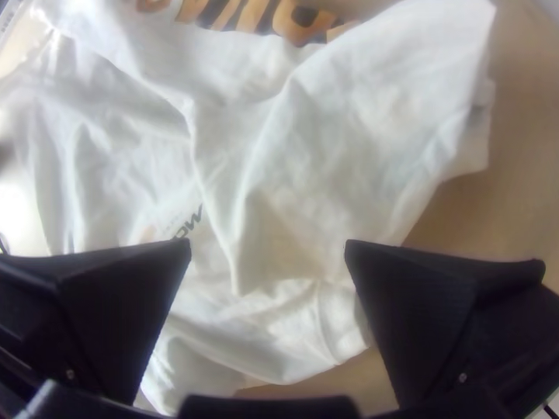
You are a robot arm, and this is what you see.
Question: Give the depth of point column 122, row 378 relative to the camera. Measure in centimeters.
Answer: 6.0 cm.

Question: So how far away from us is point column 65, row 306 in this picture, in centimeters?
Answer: 4.1 cm.

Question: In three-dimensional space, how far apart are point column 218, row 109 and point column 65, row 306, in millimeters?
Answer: 154 mm.

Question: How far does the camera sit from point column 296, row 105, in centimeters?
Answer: 12.6 cm.

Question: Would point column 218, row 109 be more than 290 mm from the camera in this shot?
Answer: No.

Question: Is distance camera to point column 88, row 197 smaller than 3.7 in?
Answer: No.

